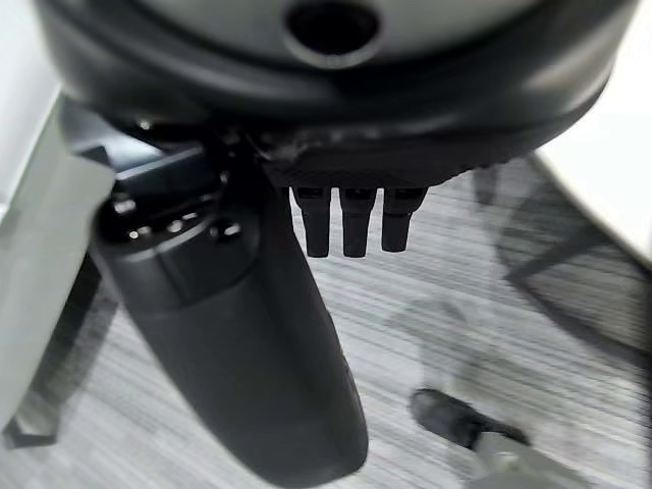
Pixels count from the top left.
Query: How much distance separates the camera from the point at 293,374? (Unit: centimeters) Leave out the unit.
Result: 7.1
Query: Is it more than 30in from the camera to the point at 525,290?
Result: nope
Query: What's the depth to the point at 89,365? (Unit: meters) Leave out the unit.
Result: 0.817
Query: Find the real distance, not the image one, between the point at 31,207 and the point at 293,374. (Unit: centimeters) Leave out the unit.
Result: 61.2
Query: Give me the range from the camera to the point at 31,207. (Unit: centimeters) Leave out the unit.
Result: 47.4
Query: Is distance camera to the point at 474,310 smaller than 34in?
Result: yep
